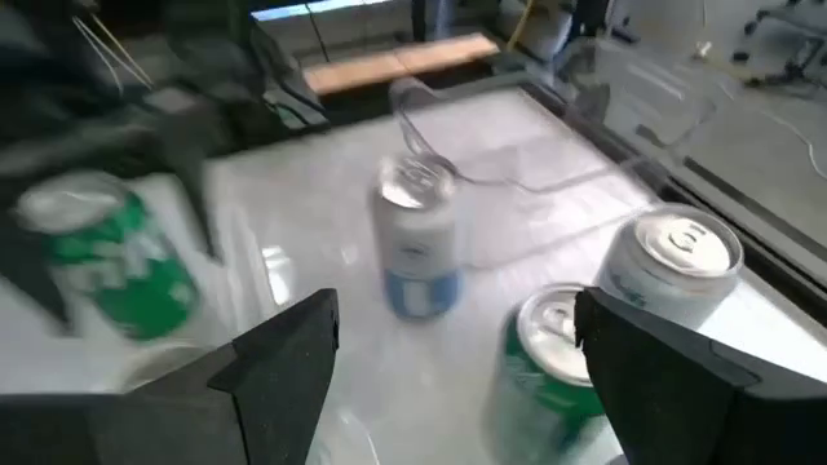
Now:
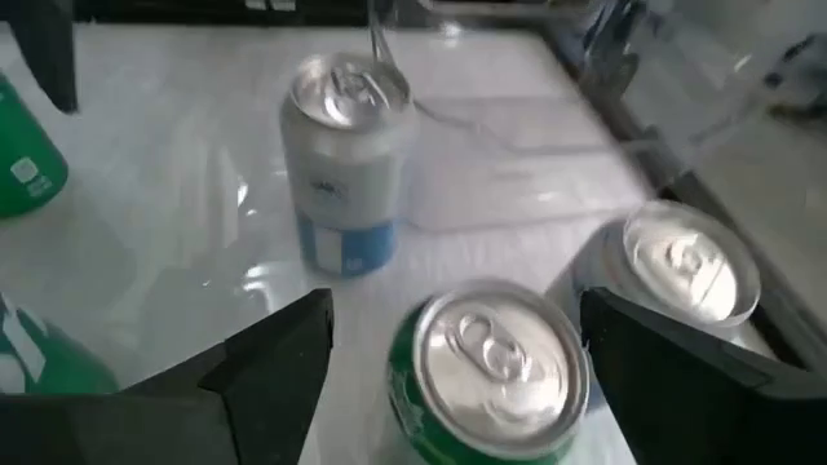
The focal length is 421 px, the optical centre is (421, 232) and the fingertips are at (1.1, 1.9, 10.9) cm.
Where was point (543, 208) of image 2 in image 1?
[568, 228]
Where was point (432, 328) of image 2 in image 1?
[532, 324]
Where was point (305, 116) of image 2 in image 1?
[392, 204]
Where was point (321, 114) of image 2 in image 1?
[401, 200]
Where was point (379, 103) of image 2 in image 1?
[436, 184]
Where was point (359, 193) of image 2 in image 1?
[436, 251]
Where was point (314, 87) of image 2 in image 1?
[389, 181]
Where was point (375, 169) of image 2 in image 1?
[445, 232]
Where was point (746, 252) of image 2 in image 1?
[726, 225]
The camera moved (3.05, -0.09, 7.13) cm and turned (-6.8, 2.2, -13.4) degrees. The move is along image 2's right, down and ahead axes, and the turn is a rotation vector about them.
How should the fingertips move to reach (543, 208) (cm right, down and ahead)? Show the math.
Match in image 1: (568, 228)
Lens distortion: small
Without the rotation = (568, 228) rotated by (6.8, -2.2, 13.4) degrees = (553, 211)
Disparity in x = 553 - 543 = 10 px
Pixels from centre = 553 - 421 = 132 px
Depth = (focal length * move right - pixels from centre * move ahead) / disparity = (421 * 3.05 - 132 * 7.13) / 10 = (1284.05 - 941.16) / 10 = 342.89 / 10 = 34.3 cm
Right of the camera = (x - centre x) * depth / focal length = (543 - 421) * 34.3 / 421 = 9.9 cm
Down from the camera = (y - centre y) * depth / focal length = (208 - 232) * 34.3 / 421 = -2.0 cm
From the fingertips = (right, down, depth) - fingertips = (9.9, -2.0, 34.3) - (1.1, 1.9, 10.9) = (8.8, -3.9, 23.4) cm
If I closed now, would that point be between the fingertips? no
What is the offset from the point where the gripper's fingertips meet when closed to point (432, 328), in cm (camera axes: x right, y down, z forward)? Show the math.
Match in image 1: (532, 324)
Lens distortion: small
Without the rotation = (532, 324) rotated by (6.8, -2.2, 13.4) degrees = (495, 293)
Disparity in x = 495 - 432 = 63 px
Pixels from centre = 495 - 421 = 74 px
Depth = (focal length * move right - pixels from centre * move ahead) / disparity = (421 * 3.05 - 74 * 7.13) / 63 = (1284.05 - 527.62) / 63 = 756.43 / 63 = 12.0 cm
Right of the camera = (x - centre x) * depth / focal length = (432 - 421) * 12.0 / 421 = 0.3 cm
Down from the camera = (y - centre y) * depth / focal length = (328 - 232) * 12.0 / 421 = 2.7 cm
From the fingertips = (right, down, depth) - fingertips = (0.3, 2.7, 12.0) - (1.1, 1.9, 10.9) = (-0.8, 0.8, 1.1) cm
If I closed now, would that point be between the fingertips? maybe
